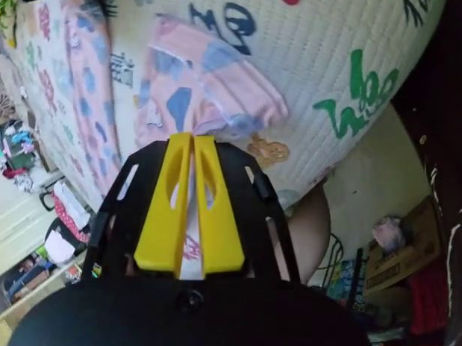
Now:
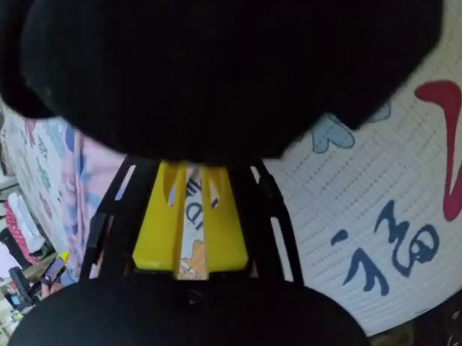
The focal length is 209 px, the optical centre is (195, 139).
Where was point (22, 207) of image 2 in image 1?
[67, 192]
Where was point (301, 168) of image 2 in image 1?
[149, 15]
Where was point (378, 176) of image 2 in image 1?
out of view
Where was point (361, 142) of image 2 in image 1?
out of view
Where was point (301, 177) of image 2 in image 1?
[151, 20]
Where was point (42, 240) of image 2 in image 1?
[87, 216]
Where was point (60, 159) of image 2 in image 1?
[71, 104]
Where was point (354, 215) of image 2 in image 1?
[180, 24]
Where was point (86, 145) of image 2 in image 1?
[79, 77]
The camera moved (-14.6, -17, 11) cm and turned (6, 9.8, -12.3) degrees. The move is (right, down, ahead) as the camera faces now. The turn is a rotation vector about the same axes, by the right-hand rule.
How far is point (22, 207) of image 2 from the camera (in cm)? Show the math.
Same point in image 1: (67, 192)
Lens distortion: too large to triangulate
Estimated depth: about 119.3 cm
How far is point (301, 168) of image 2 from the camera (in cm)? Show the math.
Same point in image 1: (149, 15)
Lens distortion: too large to triangulate
Estimated depth: about 13.8 cm
